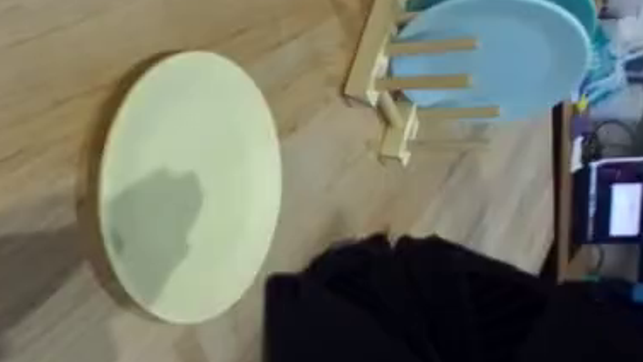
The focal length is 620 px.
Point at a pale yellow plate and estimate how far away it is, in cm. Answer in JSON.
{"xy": [191, 183], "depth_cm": 26.2}
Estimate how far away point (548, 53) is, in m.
0.362
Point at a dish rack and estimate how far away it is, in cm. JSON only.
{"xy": [394, 46], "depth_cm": 37.5}
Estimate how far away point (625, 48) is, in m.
2.189
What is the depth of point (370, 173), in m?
0.412
